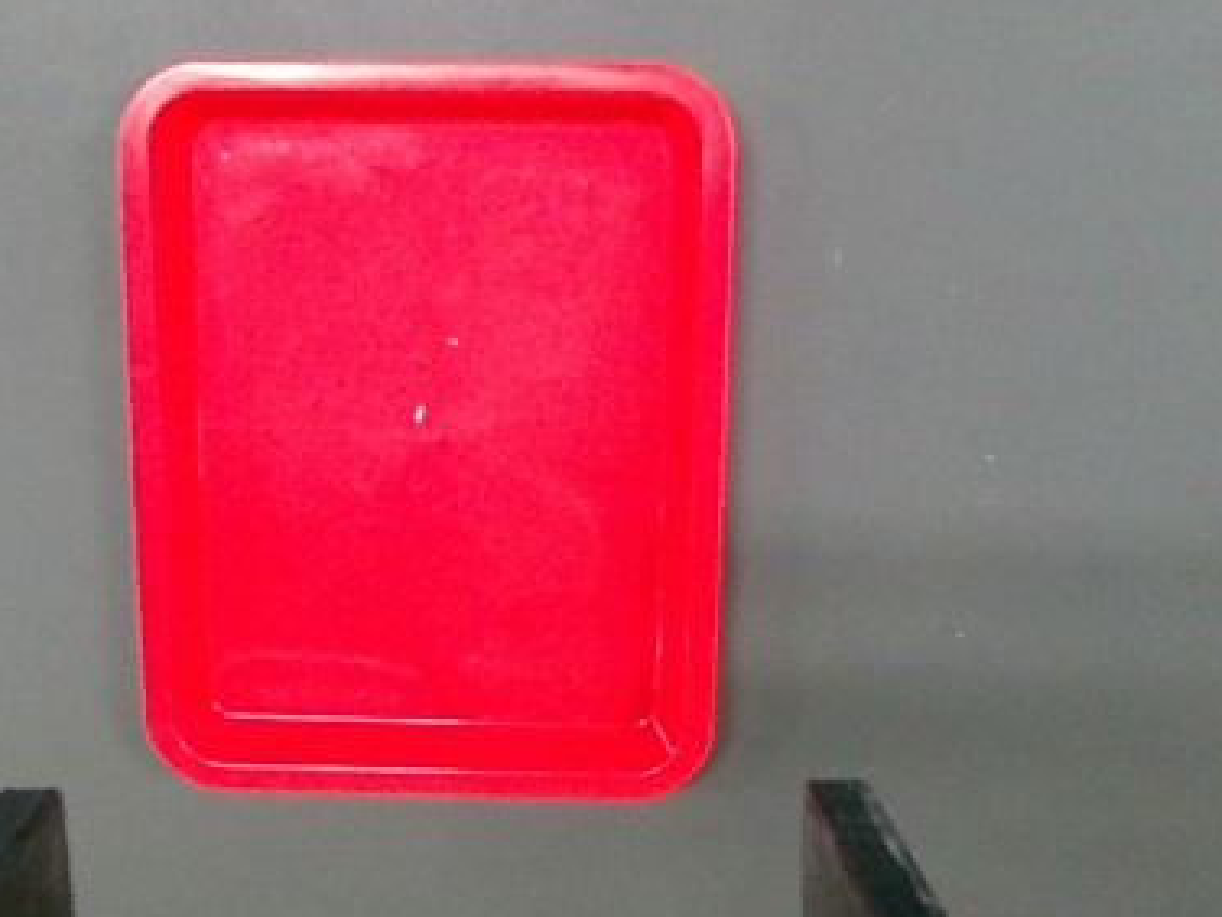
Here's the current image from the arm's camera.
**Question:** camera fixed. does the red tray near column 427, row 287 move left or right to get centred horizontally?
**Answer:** right

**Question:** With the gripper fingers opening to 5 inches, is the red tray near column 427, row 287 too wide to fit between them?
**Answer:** yes

